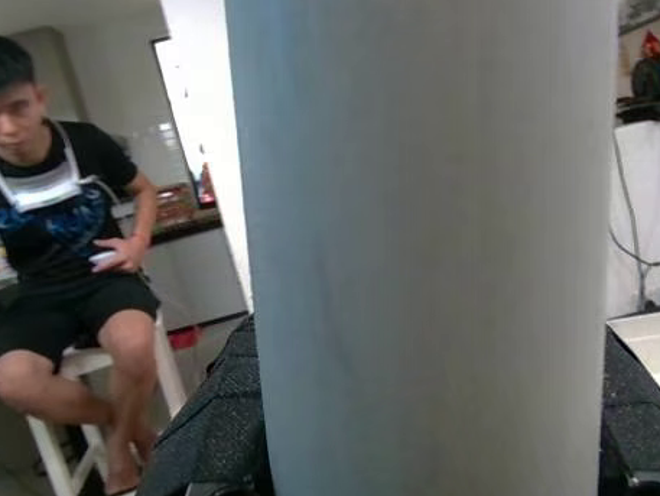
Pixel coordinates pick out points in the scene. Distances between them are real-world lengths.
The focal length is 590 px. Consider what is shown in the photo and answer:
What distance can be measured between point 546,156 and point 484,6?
0.58 inches

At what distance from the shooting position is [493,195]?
0.174 ft

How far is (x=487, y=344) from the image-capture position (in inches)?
2.11

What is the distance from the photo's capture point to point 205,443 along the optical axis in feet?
0.208

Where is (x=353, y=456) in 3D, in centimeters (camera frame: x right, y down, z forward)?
(0.2, 2.0, 5.5)

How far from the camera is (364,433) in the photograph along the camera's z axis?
0.179 ft

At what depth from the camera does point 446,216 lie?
5.3 cm

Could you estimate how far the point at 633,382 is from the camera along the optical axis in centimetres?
6.9

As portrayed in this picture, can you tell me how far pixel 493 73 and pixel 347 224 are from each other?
0.019 meters

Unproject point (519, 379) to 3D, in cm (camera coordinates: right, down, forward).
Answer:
(1.8, 1.2, 5.4)

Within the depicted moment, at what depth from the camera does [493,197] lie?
53 mm

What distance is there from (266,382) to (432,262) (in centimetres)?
2.1

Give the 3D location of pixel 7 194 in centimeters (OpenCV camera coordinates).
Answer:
(-69.0, -11.4, 126.9)

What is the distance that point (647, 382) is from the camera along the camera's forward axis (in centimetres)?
6.9

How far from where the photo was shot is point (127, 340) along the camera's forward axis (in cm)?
132.2

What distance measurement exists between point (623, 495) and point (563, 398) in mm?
13

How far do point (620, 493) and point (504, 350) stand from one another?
0.021 metres

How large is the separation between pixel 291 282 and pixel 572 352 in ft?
0.092
